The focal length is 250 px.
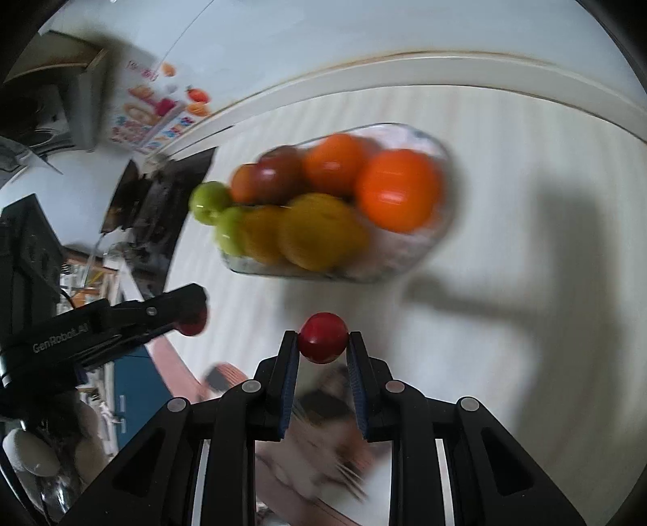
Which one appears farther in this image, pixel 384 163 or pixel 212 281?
pixel 212 281

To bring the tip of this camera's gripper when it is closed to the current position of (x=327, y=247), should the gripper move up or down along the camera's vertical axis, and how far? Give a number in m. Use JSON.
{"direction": "up", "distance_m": 0.056}

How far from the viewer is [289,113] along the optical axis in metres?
0.33

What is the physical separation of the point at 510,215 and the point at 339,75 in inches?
9.91

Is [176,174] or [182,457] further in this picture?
[176,174]

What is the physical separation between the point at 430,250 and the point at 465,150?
10.1cm

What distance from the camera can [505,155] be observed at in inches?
5.95

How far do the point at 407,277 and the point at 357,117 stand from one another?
0.20 meters

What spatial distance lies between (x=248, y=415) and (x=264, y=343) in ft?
0.64

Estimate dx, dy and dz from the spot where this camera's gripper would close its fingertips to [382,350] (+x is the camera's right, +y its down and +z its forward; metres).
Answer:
(0.046, 0.021, 0.055)

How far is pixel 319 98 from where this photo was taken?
296mm

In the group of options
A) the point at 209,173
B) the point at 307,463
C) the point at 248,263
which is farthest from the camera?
the point at 209,173

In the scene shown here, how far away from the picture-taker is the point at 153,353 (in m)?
0.43

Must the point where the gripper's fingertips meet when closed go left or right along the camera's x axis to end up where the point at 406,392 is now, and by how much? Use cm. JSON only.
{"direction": "right", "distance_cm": 2.6}

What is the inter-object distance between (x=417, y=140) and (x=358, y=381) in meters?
0.19

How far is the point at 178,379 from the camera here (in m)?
0.35

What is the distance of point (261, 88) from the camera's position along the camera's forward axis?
31.0 cm

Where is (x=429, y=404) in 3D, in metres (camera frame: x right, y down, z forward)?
(0.035, 0.041, 0.068)

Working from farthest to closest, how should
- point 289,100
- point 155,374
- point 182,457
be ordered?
point 155,374 > point 289,100 > point 182,457

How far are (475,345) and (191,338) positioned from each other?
14.74 inches

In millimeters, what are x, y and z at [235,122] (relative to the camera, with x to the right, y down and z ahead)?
(-178, -313, 422)

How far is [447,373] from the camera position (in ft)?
0.50

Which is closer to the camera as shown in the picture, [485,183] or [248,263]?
[485,183]

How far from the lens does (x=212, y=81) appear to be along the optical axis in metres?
0.30

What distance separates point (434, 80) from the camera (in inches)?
7.39

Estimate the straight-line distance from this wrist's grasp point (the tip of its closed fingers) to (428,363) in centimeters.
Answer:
8.7

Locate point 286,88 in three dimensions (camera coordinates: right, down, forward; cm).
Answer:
(-5.1, -27.1, 28.5)
